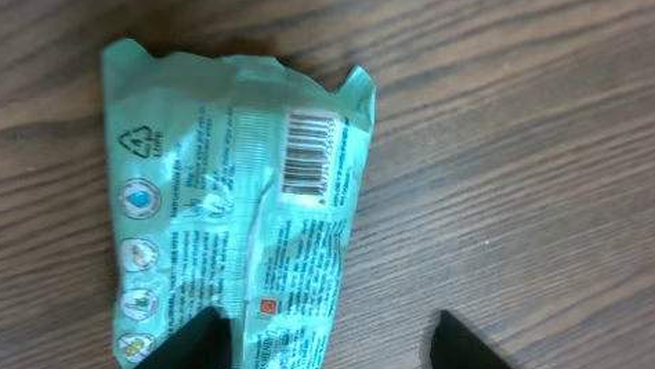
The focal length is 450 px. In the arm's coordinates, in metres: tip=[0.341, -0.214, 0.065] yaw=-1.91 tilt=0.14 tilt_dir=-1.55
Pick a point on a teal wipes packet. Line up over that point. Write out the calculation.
Teal wipes packet: at (236, 143)
Going straight down, the gripper lands at: (303, 219)
Offset right in the picture ≈ -0.018 m
Offset up in the picture ≈ 0.025 m
Picture right, in the arm's axes = (cos(yaw), sin(yaw)) = (cos(-1.91), sin(-1.91)) = (-0.333, -0.943)
Picture up, in the arm's axes = (-sin(yaw), cos(yaw)) = (0.943, -0.333)
Move = offset right · picture right + offset up · picture up = -0.018 · (-0.333, -0.943) + 0.025 · (0.943, -0.333) = (0.030, 0.009) m
New position = tip + move = (0.341, -0.214) + (0.030, 0.009) = (0.371, -0.205) m
Length of the move = √(0.030² + 0.009²) = 0.031 m
Lined up before moving (within 0.02 m)? 0.031 ≥ 0.02, so no
